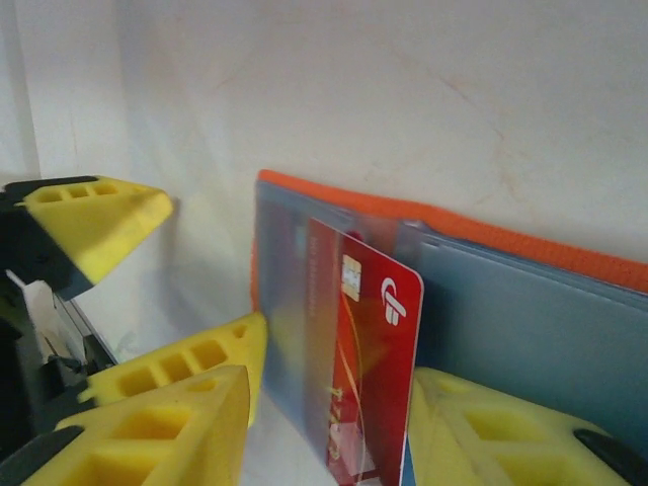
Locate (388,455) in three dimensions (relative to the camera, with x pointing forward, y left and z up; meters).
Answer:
(0.105, -0.018, -0.056)

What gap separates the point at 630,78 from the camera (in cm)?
7.0

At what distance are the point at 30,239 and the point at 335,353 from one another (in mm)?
154

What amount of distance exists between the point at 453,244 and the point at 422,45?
0.050m

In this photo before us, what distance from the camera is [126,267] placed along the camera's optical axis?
0.313m

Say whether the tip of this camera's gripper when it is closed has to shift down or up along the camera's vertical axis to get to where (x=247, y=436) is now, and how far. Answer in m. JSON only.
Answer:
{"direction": "down", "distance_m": 0.067}

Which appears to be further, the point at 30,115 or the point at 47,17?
the point at 30,115

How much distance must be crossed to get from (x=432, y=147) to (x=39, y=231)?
0.178 m

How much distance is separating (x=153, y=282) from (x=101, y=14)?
180 mm

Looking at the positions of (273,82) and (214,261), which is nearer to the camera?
(273,82)

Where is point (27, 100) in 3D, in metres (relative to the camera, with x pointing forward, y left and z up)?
(0.499, 0.373, 0.180)

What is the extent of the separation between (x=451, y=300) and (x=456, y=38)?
2.42 inches

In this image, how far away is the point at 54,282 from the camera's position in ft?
0.652

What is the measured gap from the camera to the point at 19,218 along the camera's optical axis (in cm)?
17.3

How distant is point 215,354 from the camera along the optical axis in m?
0.138

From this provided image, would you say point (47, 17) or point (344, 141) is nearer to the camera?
point (344, 141)

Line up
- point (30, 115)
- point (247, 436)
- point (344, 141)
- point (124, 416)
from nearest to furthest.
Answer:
point (124, 416) → point (344, 141) → point (247, 436) → point (30, 115)

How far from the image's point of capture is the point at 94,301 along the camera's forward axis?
41.6cm

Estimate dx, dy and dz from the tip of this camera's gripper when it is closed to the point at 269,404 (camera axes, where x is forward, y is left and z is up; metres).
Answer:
(0.089, 0.025, -0.041)

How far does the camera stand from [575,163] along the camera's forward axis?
0.257 feet

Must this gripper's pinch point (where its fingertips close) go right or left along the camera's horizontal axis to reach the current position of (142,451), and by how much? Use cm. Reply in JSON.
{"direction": "left", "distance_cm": 2.8}

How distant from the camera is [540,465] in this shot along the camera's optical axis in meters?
0.059

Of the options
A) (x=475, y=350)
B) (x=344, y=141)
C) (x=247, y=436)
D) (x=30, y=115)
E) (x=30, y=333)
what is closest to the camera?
(x=475, y=350)

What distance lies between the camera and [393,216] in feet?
0.366

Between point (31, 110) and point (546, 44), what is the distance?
1.935 feet

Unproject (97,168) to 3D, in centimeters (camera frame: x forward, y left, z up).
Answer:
(32.4, 18.4, 6.1)

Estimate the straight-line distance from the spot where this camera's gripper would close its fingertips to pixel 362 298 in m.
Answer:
0.026
